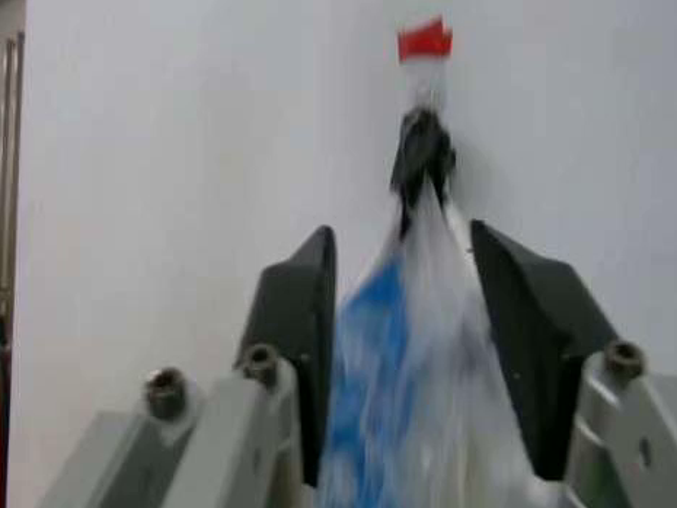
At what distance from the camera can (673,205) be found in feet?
1.21

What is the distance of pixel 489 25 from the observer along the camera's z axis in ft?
1.50

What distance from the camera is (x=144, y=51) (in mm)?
719

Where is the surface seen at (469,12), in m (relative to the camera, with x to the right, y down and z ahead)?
(0.132, -0.181, 0.469)

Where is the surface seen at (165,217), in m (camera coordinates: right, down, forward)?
(-0.242, -0.038, 0.670)

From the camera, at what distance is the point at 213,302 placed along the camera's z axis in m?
0.61

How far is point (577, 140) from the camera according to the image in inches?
16.11

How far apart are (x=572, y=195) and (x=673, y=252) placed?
8.4 centimetres

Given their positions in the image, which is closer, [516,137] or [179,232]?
[516,137]

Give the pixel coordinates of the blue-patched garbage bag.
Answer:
(396, 441)

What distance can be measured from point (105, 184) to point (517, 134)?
0.61 metres

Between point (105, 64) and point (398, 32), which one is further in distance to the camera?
point (105, 64)

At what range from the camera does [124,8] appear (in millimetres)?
751

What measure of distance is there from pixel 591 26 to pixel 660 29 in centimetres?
5.3

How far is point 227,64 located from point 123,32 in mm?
235

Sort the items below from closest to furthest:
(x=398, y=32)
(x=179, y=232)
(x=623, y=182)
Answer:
(x=623, y=182) → (x=398, y=32) → (x=179, y=232)

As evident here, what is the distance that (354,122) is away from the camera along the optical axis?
0.53 m

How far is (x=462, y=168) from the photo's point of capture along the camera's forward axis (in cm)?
46.1
